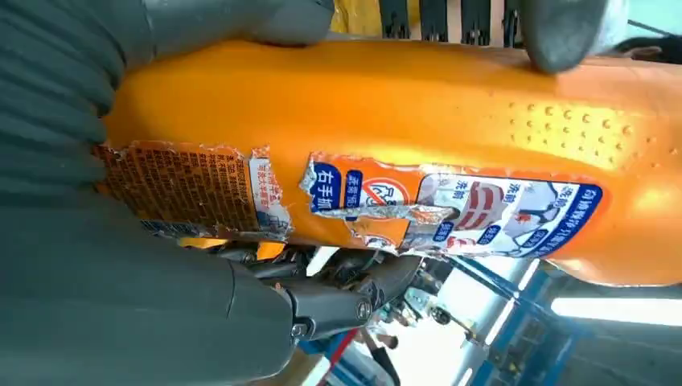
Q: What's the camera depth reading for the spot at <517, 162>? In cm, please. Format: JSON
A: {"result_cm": 11.4}
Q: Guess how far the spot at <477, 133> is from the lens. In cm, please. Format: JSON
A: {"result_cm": 11.4}
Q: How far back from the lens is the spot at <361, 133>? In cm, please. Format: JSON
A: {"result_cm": 11.6}
